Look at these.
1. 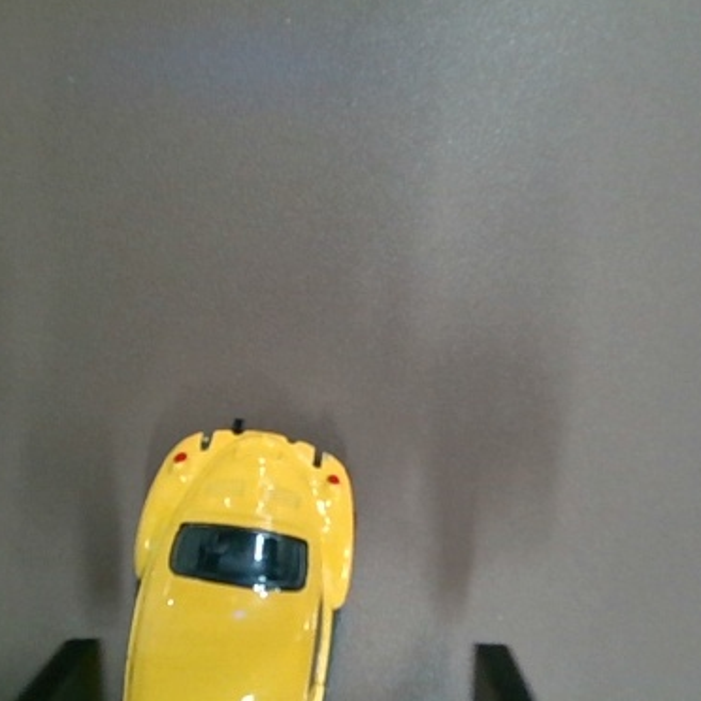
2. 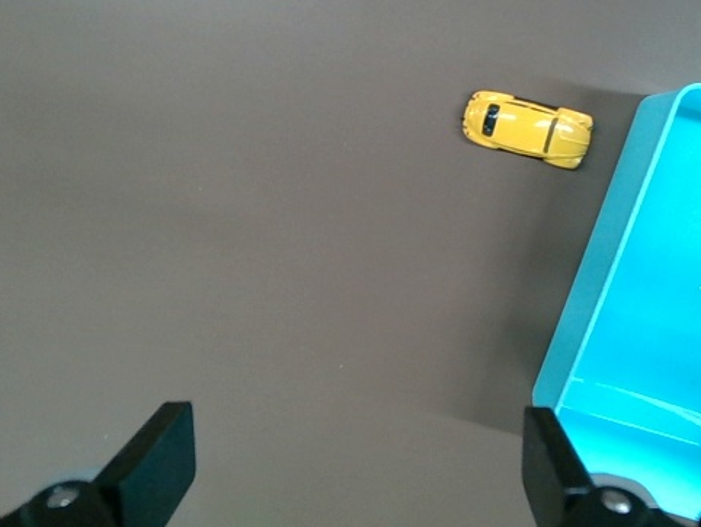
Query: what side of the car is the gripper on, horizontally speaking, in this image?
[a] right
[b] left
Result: [b]
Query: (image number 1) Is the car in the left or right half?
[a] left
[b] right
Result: [a]
